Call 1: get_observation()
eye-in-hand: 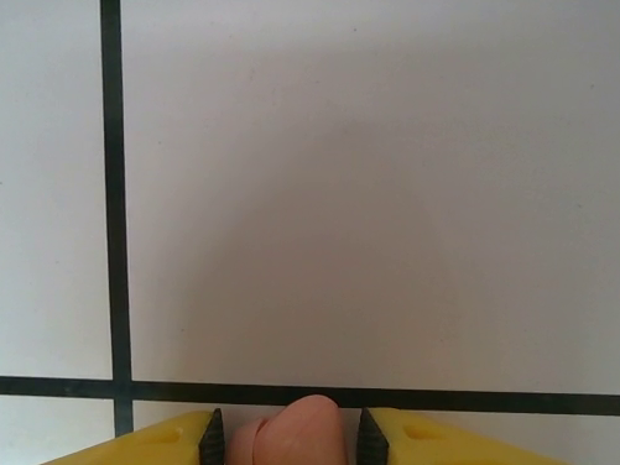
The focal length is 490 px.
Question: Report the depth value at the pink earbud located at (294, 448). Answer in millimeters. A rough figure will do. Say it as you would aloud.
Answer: Eighty-three millimetres

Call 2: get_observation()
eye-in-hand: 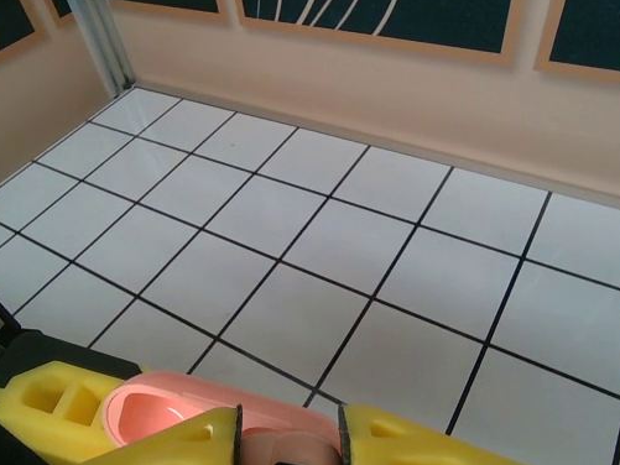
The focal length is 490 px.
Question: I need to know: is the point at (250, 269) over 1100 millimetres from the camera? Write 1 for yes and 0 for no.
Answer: 0

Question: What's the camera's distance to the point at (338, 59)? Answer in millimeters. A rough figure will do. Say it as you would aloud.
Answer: Five hundred eighty-four millimetres

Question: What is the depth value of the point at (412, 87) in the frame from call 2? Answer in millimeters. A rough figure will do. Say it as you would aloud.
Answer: Five hundred fifty-seven millimetres

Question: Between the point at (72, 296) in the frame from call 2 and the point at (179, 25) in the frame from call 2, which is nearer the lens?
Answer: The point at (72, 296) in the frame from call 2

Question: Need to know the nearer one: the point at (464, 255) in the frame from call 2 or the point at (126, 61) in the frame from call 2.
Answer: The point at (464, 255) in the frame from call 2

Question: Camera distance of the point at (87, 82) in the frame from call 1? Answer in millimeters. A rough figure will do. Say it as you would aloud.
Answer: Ninety millimetres

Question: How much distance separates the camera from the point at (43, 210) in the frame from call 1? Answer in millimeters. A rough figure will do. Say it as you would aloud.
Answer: Ninety-two millimetres

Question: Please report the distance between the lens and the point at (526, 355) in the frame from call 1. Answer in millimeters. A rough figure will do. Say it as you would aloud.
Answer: Ninety millimetres

